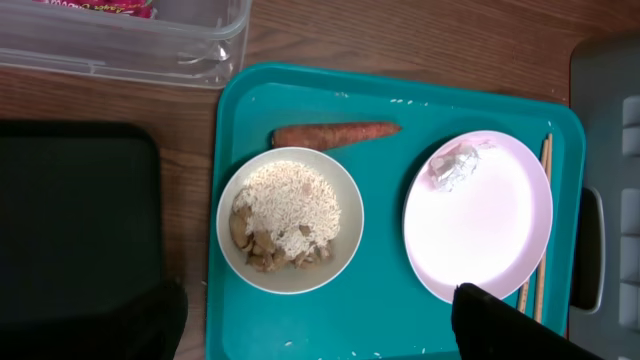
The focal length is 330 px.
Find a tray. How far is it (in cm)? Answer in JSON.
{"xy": [372, 315], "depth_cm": 33.7}
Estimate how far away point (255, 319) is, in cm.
30.6
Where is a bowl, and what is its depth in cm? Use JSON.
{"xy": [290, 281], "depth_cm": 27.3}
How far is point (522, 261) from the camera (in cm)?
36.7
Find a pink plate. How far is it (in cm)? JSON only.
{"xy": [476, 228], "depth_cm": 35.8}
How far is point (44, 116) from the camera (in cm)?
25.5
